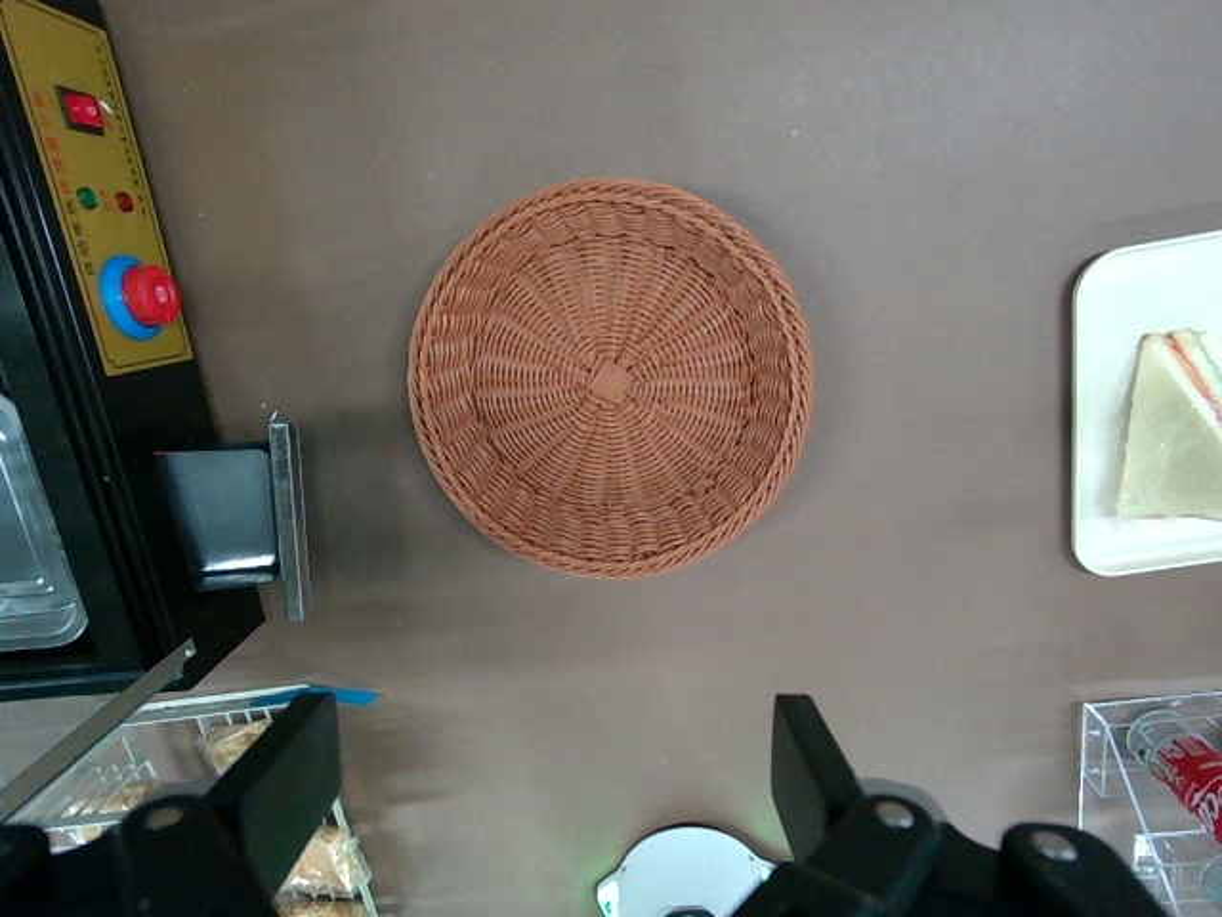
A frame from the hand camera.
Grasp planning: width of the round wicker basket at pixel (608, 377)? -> Just about 29cm.
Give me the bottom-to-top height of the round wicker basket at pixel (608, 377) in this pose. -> Its top is 6cm up.
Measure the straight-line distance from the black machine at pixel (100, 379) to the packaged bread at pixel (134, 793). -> Around 47cm.
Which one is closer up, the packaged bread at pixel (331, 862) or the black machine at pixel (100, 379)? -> the black machine
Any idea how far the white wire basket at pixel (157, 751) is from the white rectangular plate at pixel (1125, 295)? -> It comes to 94cm.
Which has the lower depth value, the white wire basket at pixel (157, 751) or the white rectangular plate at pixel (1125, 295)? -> The white rectangular plate, by the look of it.
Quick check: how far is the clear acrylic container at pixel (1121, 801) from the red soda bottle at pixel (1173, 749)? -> Around 8cm, point to point.
